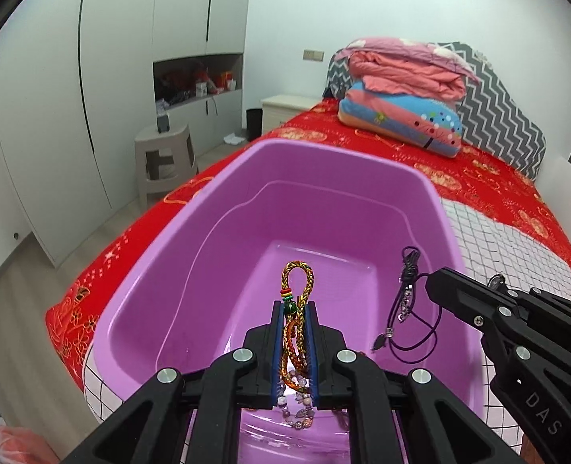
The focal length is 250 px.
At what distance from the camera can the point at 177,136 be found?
3.554 ft

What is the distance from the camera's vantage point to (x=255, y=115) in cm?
193.0

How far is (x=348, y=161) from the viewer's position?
333 mm

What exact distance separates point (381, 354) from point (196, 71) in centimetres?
237.9

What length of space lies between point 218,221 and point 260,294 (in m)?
0.150

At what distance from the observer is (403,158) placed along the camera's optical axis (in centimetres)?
88.3

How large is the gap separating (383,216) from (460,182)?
759 mm

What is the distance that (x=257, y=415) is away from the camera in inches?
8.88

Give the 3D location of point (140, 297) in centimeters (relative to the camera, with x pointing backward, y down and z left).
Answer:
(-14.6, 4.4, 10.3)

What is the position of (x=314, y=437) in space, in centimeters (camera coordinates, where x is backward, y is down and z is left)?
(-20.6, 23.5, -3.1)

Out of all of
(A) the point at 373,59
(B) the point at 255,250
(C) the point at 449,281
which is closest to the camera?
(C) the point at 449,281

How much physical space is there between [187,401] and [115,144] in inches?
60.81

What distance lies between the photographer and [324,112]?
129.3cm

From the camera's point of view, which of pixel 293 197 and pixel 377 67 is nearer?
pixel 293 197

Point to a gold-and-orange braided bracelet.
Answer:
(297, 288)

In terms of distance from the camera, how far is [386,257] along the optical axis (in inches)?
14.27

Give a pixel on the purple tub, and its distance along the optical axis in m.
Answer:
[199, 236], 0.222 m

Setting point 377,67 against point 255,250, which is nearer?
point 255,250

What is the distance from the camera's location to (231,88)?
6.462 ft

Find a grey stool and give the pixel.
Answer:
(167, 156)
